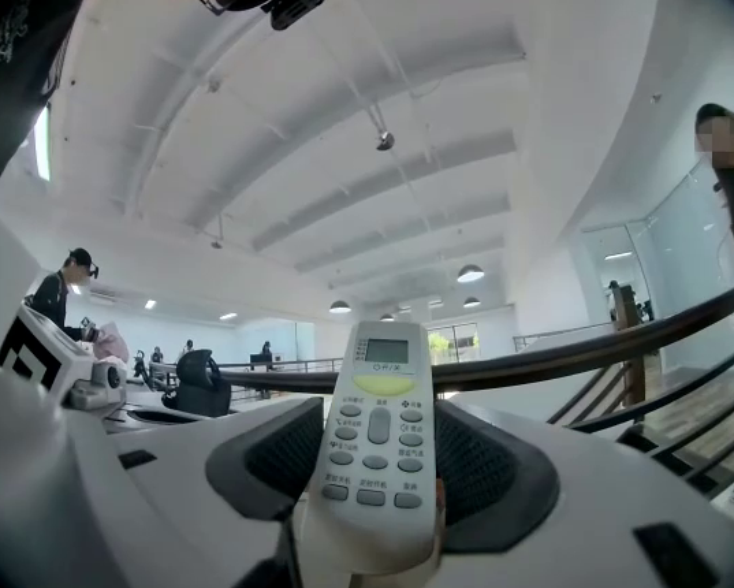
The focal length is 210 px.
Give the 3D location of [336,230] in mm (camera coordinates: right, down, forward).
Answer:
(-655, -1376, 4383)

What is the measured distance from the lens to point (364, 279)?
597.9 centimetres

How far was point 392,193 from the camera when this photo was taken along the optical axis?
11.319ft

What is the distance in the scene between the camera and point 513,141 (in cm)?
231.5

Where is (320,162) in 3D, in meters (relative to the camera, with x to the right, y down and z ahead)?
(-0.697, -1.941, 2.754)

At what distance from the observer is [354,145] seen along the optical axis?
2541 millimetres

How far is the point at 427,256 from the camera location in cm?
530.4

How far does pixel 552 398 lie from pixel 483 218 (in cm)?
358.6

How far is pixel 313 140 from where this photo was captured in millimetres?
2153

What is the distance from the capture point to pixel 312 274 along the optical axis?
576.2 centimetres

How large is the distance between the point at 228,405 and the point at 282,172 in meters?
3.226

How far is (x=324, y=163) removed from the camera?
2791 mm

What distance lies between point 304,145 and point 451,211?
303.2cm

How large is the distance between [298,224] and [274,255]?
1.489 metres

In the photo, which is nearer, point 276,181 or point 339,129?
point 339,129

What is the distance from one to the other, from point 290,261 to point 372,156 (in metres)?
3.645

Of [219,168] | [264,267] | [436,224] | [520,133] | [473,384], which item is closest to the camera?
[473,384]

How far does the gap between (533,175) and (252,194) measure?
4.366 m

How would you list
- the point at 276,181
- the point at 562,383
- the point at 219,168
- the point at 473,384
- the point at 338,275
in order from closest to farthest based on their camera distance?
the point at 473,384 → the point at 562,383 → the point at 219,168 → the point at 276,181 → the point at 338,275

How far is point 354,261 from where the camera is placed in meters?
5.451

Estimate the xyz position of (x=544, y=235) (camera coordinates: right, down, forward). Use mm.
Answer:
(2630, -893, 2439)

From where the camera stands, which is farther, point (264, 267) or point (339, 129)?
point (264, 267)

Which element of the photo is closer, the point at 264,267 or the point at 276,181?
the point at 276,181
